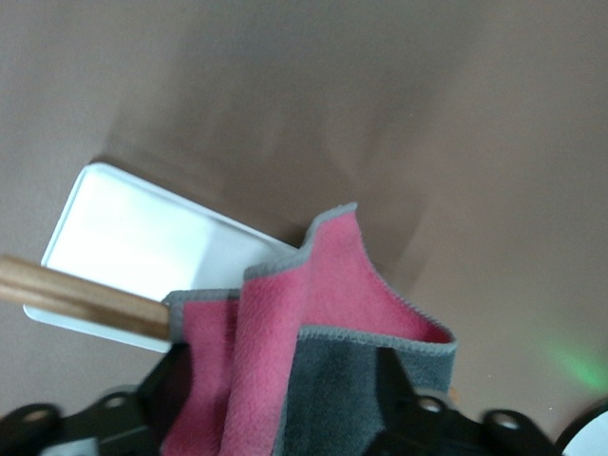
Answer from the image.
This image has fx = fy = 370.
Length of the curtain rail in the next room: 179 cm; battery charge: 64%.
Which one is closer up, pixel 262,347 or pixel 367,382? pixel 262,347
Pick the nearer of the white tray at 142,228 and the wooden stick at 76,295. wooden stick
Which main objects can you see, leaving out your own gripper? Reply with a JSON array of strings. ["pink and grey cloth", "white tray", "wooden stick"]
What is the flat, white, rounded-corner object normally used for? It looks like a tray, which is normally used for holding or carrying things.
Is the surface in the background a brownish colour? Yes, it's brownish.
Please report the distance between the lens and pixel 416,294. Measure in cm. 31.5
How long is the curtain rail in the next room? The curtain rail in the next room is 179 cm long.
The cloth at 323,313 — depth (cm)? 18.8
